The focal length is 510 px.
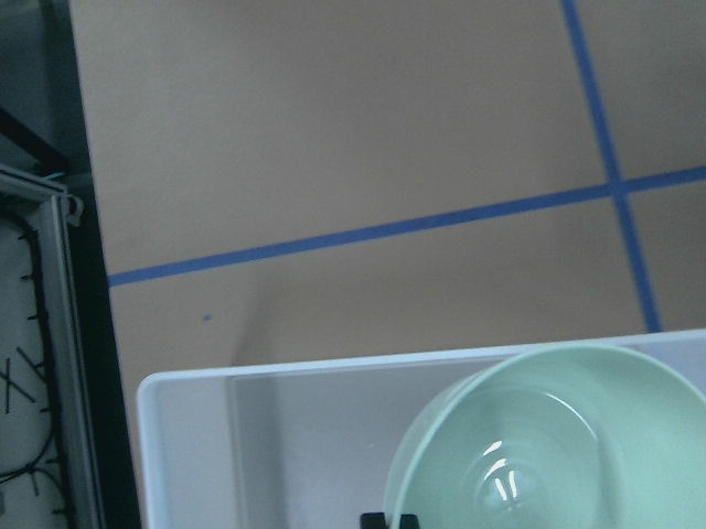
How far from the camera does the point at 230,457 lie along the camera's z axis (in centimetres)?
39.5

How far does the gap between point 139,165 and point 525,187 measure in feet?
1.03

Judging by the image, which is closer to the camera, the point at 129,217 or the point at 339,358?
the point at 339,358

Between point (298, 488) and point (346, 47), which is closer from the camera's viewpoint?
point (298, 488)

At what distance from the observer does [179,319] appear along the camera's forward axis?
0.41 meters

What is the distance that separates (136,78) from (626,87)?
0.40 metres

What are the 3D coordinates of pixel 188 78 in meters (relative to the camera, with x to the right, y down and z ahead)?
(-0.140, -0.160, 0.435)

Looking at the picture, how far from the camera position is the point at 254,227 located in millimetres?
413

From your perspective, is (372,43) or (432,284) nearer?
(432,284)

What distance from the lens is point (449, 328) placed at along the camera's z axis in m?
0.39

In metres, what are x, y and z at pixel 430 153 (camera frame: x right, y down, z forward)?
(0.061, -0.088, 0.400)

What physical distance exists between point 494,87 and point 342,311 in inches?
8.29

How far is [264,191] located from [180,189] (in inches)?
2.84

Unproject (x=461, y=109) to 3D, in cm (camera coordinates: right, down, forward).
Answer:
(8.5, -12.3, 40.0)

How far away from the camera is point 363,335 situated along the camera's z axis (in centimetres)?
39.3

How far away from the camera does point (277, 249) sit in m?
0.41

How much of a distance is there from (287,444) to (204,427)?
67mm

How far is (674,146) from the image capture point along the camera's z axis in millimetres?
376

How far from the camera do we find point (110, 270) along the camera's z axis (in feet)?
1.40

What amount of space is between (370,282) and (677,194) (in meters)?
0.23

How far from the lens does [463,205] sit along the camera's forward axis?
39.2cm
